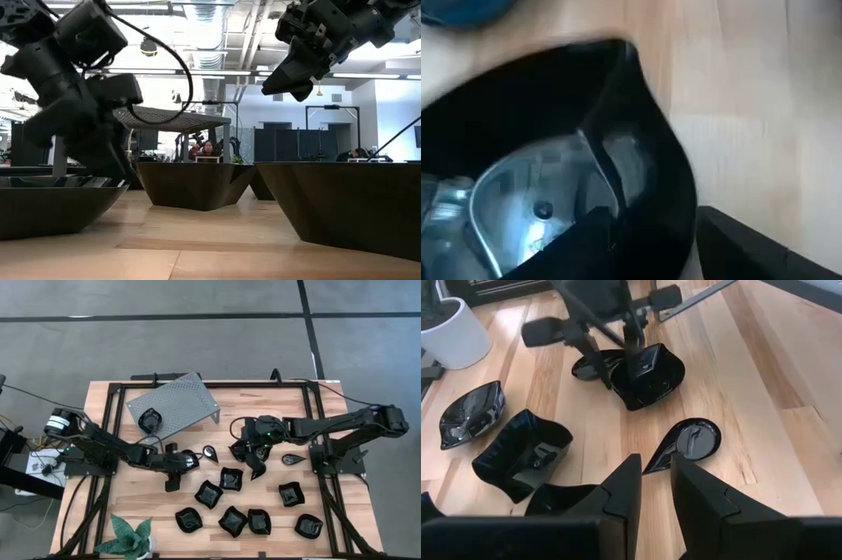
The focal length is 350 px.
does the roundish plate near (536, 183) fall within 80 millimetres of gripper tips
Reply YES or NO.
YES

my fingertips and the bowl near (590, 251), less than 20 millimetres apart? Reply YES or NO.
NO

